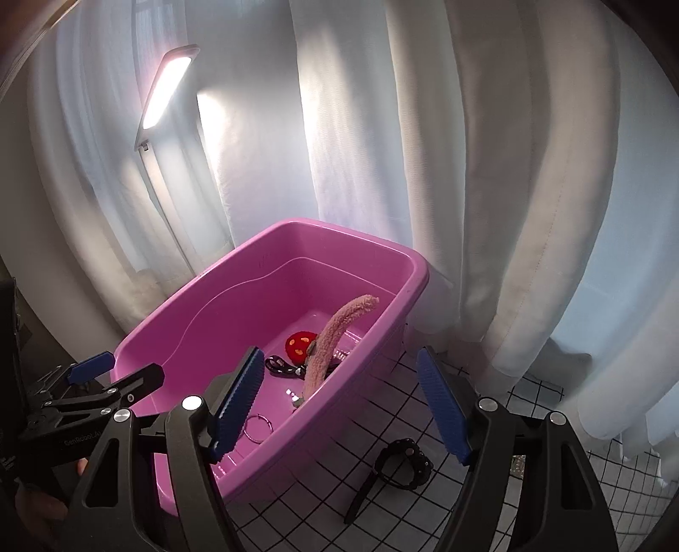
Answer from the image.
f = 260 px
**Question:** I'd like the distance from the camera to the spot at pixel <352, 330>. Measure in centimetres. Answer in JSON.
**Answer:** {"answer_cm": 44.2}

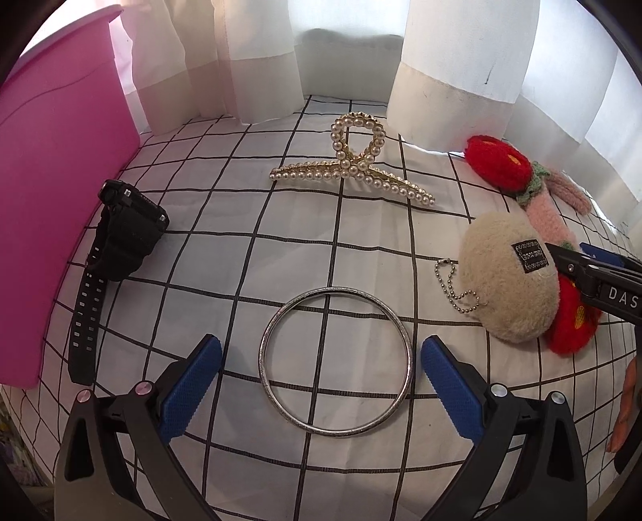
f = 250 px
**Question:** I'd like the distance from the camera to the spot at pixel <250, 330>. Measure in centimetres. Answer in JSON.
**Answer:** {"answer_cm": 11.6}

